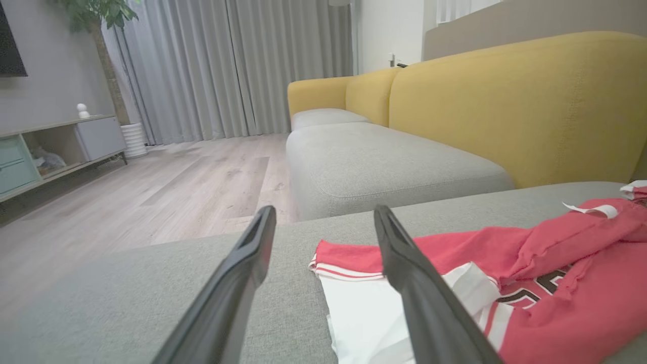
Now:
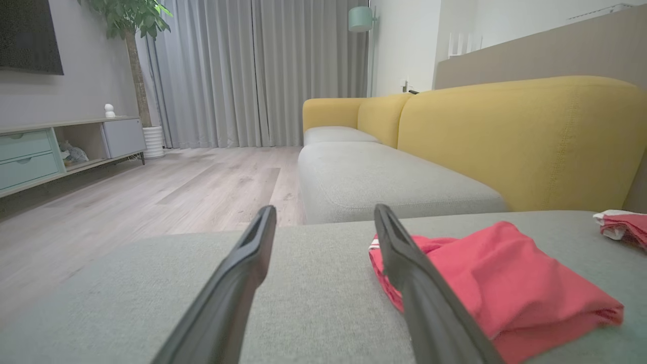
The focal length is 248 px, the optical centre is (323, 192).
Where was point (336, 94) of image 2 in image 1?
[322, 75]
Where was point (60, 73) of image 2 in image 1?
[24, 74]
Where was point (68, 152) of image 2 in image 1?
[43, 159]
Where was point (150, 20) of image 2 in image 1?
[115, 9]
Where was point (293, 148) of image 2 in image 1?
[281, 135]
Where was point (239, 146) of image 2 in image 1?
[225, 137]
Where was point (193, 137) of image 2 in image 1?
[176, 131]
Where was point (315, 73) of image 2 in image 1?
[298, 54]
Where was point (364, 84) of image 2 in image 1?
[350, 61]
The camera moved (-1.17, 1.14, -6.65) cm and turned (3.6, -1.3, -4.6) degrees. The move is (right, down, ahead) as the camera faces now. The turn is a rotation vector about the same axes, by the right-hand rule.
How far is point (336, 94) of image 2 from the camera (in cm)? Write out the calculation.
Same point in image 1: (322, 75)
Lens distortion: small
Without the rotation = (322, 75) rotated by (-3.6, 1.3, 4.6) degrees = (336, 94)
Disparity in x = 336 - 336 = 0 px, too small to triangulate
Depth by eye: about 343.0 cm
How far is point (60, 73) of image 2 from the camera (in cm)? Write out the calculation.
Same point in image 1: (24, 74)
Lens distortion: too large to triangulate
Depth by eye: about 181.6 cm
